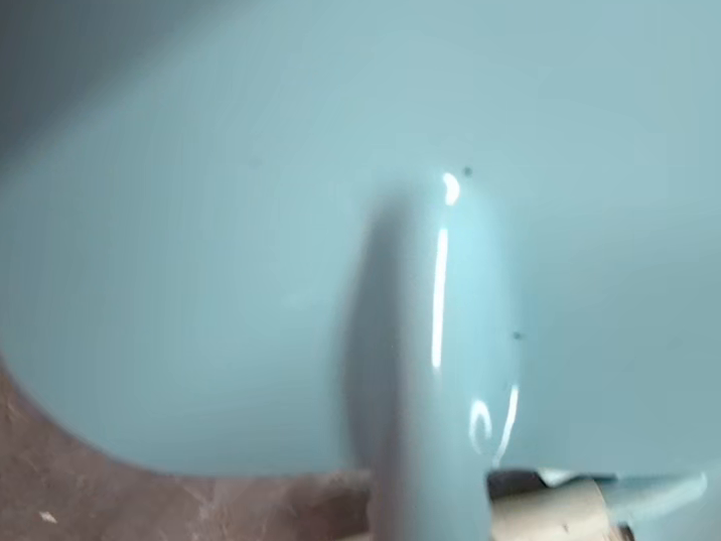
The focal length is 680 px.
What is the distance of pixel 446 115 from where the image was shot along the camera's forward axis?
0.06m

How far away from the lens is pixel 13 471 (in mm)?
265

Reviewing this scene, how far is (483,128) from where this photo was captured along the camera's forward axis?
0.06 metres

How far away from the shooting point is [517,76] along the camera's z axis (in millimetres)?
54

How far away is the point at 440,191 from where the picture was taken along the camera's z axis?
0.06 metres

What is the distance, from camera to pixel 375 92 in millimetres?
56

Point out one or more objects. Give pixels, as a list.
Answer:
- blue shovel [418,14]

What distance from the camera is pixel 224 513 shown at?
0.26 metres

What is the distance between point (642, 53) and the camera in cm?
5.1
